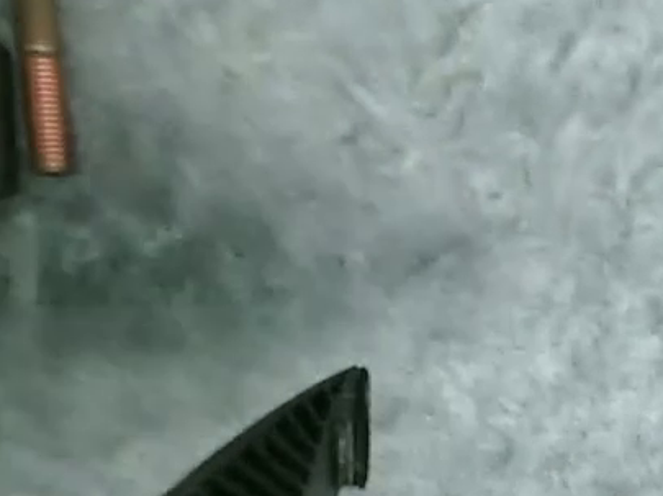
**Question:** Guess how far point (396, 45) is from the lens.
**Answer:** roughly 184 mm

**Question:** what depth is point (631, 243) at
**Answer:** roughly 173 mm

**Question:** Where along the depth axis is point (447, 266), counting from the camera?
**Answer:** roughly 177 mm

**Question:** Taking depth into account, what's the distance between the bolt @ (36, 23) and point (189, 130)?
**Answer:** roughly 42 mm

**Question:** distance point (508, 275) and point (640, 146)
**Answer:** roughly 46 mm

